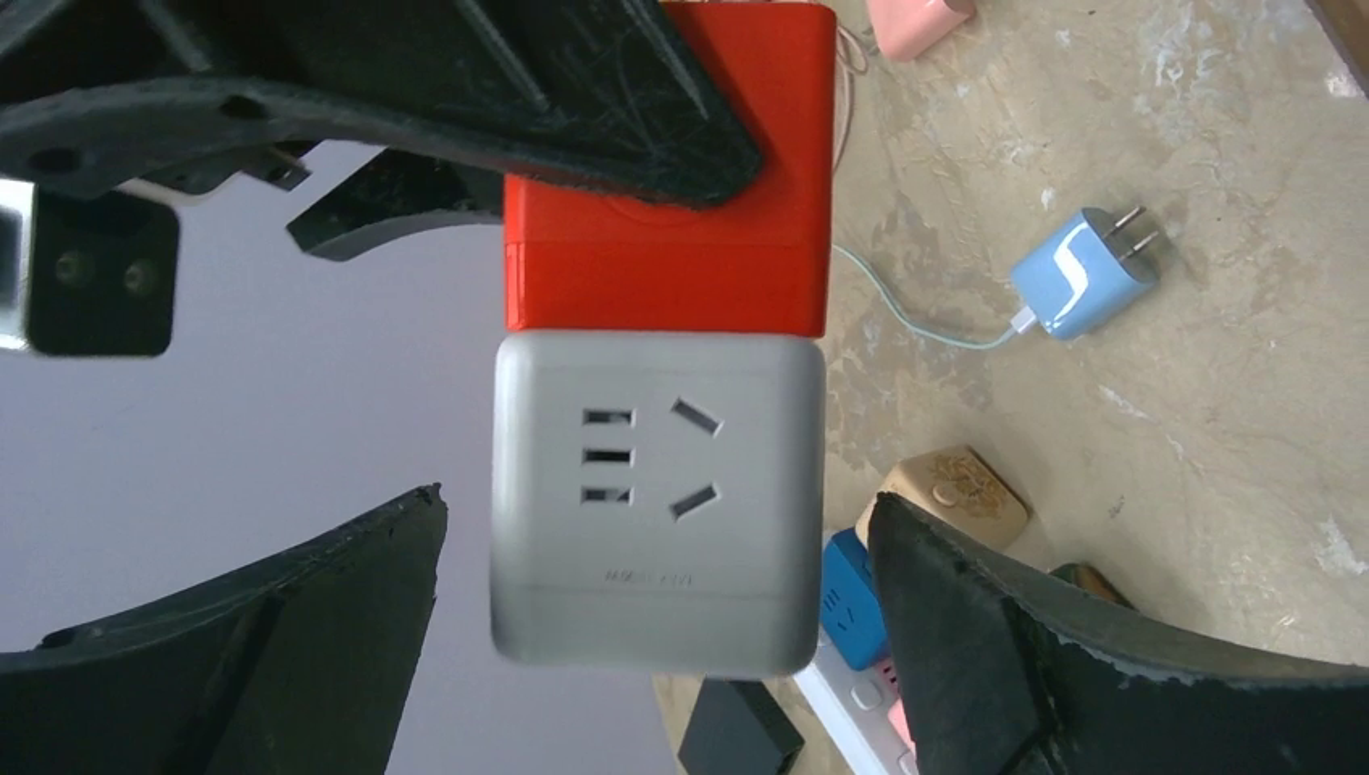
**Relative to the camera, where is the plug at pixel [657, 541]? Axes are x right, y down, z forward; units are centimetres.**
[-0.6, 2.4, 11.2]

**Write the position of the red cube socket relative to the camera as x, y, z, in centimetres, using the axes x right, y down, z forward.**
[-1.3, -2.2, 12.1]

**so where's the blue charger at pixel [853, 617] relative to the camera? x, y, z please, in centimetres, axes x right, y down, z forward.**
[8.8, 12.5, 38.5]

